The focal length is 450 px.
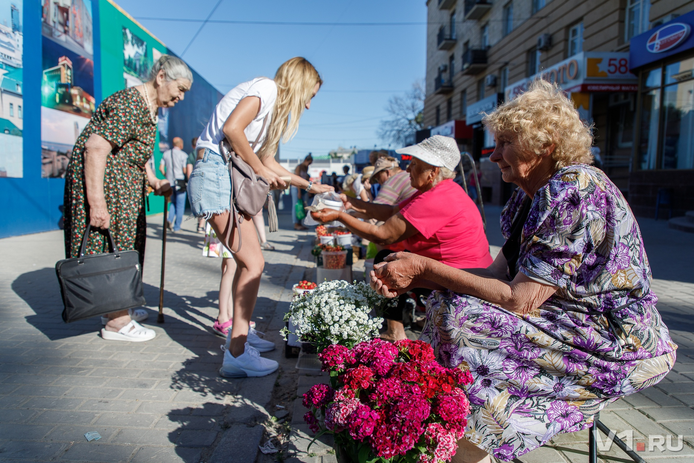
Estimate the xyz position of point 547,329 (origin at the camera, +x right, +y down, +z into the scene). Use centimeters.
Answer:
(74, 36, 165)

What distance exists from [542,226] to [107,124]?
281 cm

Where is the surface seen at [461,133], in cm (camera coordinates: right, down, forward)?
(624, -537, 2455)

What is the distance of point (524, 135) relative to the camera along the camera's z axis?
1.74 metres

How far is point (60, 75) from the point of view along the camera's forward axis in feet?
30.1

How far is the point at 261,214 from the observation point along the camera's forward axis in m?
7.30

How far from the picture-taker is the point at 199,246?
8672 mm

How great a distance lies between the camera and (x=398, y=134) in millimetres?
47469

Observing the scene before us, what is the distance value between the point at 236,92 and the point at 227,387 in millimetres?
1732

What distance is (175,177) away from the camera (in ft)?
33.1

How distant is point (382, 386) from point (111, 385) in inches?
76.8

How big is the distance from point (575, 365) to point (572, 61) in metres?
15.1

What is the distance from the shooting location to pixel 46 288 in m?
4.86

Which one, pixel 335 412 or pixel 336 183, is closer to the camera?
pixel 335 412

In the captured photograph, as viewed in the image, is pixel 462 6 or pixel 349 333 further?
pixel 462 6

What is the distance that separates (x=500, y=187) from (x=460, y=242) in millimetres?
18964

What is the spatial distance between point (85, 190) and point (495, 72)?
2290 centimetres

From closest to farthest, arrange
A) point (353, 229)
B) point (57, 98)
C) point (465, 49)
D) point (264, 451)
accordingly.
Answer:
point (264, 451) → point (353, 229) → point (57, 98) → point (465, 49)

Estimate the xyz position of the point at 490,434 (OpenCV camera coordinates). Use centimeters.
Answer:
(52, 73, 161)

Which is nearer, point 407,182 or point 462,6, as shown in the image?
point 407,182

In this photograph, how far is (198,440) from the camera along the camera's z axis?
2137 mm

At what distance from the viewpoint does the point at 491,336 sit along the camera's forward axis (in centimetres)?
167

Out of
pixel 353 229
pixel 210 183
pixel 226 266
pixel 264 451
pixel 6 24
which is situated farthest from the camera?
pixel 6 24
